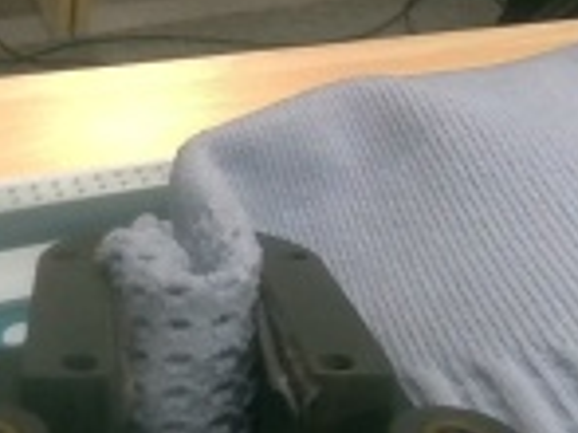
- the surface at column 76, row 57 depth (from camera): 1.53 m
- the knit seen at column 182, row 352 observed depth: 0.09 m
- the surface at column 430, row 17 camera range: 1.92 m
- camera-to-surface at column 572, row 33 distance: 0.57 m
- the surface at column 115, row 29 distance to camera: 1.62 m
